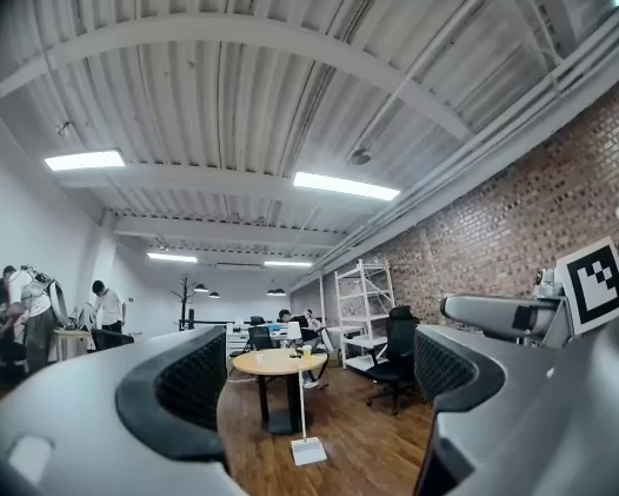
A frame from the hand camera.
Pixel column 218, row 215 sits 3.20 m from the camera.
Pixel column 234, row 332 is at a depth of 3.79 m.
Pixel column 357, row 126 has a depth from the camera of 1.61 m.
